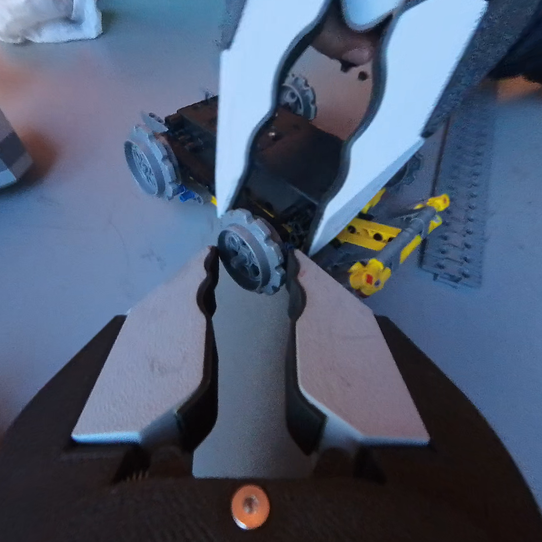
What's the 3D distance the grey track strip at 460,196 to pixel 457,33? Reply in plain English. The grey track strip at 460,196 and pixel 457,33 sit about 16.3 cm from each other.
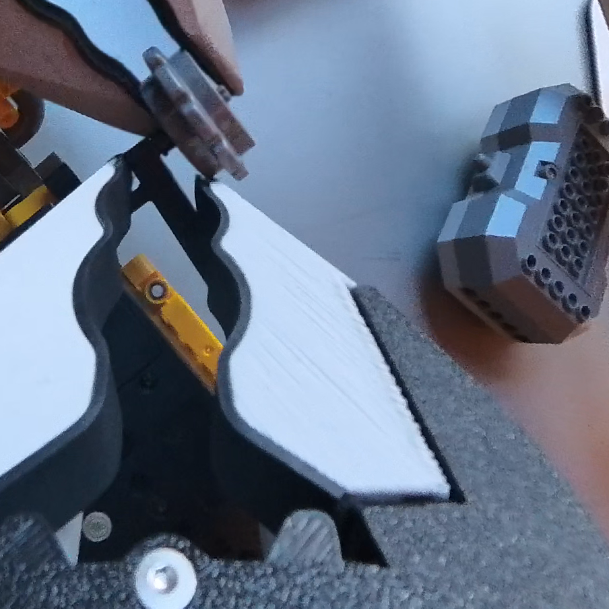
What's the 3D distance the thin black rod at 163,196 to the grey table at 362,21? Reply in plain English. The thin black rod at 163,196 and the grey table at 362,21 sit about 17.8 cm from each other.
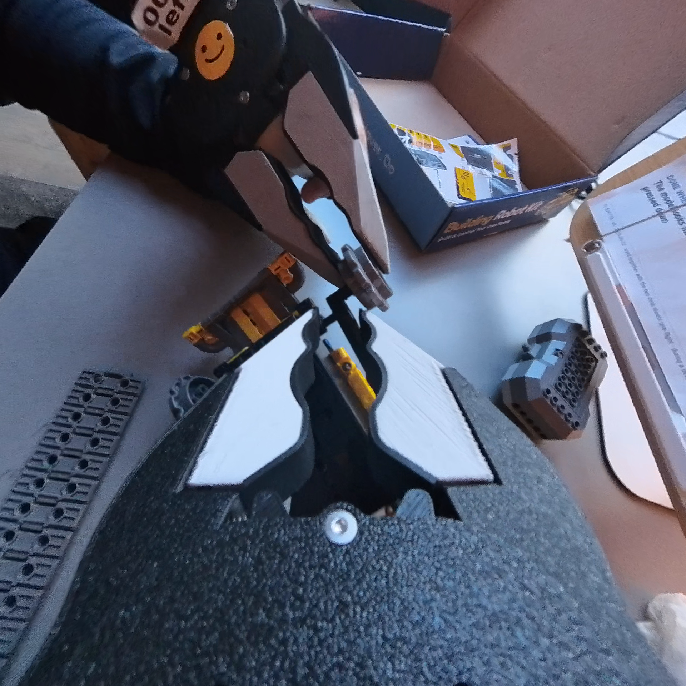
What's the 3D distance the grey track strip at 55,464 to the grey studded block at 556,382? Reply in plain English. The grey track strip at 55,464 and the grey studded block at 556,382 sit about 33.0 cm from each other.
